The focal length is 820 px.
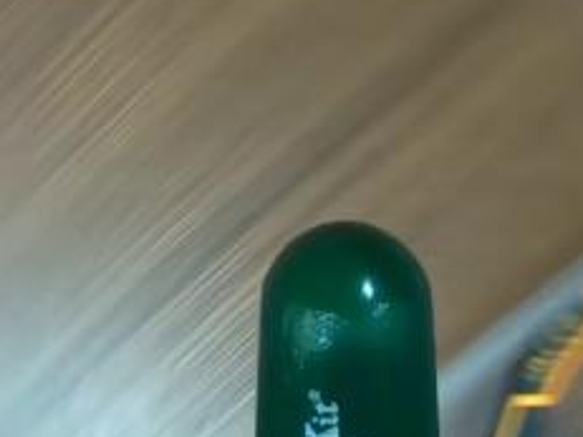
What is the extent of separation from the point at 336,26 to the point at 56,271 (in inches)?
5.39

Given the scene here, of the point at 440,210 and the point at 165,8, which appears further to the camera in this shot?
the point at 165,8

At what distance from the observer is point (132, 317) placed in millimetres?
306

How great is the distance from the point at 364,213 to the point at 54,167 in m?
0.12

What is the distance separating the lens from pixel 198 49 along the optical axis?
11.75 inches

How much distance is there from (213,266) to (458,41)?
11.6 cm

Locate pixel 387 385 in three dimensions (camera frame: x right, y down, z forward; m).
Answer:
(0.009, 0.016, 0.078)

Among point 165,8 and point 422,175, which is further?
point 165,8

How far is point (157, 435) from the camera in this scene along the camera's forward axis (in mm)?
305

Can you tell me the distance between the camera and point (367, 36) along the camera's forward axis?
0.28 meters

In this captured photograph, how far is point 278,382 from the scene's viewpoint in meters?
0.08

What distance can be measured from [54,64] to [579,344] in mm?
213

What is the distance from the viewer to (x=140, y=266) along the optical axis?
0.30 metres

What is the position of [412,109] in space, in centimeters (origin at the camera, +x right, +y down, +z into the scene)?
(4.2, -3.7, 28.0)

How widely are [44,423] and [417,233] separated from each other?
15.9 cm

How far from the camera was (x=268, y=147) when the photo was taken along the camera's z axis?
29.3 cm

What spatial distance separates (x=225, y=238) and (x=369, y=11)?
9.4cm

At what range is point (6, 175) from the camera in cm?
31.7

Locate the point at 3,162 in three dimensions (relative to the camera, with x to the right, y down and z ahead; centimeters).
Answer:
(-10.7, -2.0, 31.7)

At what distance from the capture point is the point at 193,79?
0.30 metres
